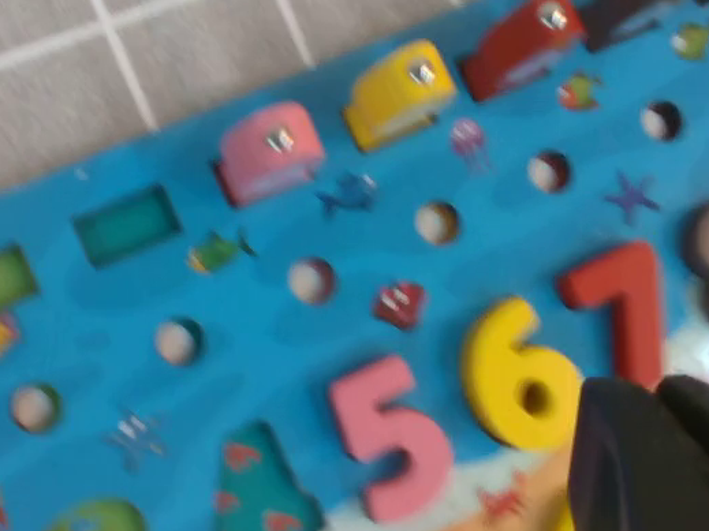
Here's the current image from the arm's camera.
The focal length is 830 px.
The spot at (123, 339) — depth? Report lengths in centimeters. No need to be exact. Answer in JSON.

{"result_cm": 21}

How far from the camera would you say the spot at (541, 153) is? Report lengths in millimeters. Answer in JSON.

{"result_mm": 240}

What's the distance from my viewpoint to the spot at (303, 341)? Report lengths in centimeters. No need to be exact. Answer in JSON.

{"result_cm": 22}

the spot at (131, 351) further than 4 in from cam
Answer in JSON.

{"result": true}

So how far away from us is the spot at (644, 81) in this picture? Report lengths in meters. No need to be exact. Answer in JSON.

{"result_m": 0.25}

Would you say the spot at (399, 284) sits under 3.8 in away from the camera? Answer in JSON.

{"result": false}

